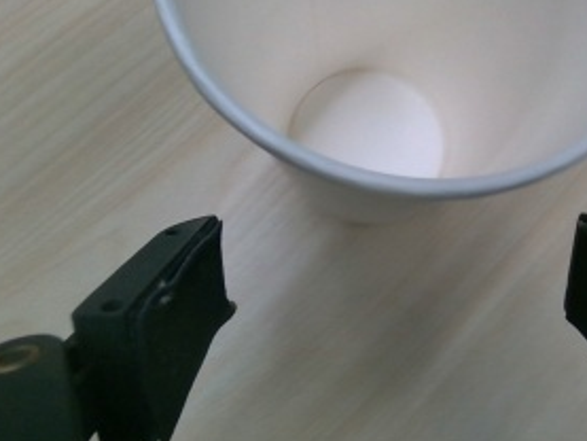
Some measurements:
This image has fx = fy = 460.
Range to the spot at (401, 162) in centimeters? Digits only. 17.3
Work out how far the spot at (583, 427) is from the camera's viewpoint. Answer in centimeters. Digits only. 15.3
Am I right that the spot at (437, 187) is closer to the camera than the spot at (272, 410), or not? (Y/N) Y
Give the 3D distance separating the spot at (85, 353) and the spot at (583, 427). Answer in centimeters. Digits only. 16.6
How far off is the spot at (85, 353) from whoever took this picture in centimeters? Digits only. 6.9
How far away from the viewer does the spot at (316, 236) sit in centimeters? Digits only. 17.1
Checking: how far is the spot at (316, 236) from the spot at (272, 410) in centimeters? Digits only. 6.3
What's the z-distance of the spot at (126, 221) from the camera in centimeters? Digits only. 17.8
